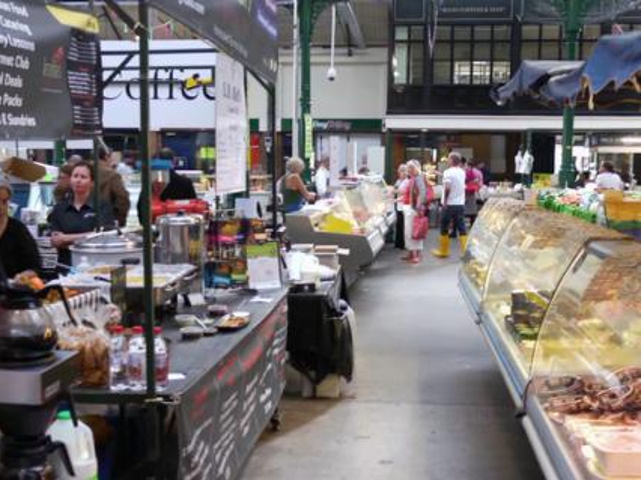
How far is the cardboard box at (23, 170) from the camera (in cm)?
432.2
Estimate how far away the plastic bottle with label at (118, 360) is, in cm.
313.1
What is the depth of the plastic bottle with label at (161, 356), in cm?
311.5
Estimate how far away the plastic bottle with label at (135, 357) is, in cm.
309.0
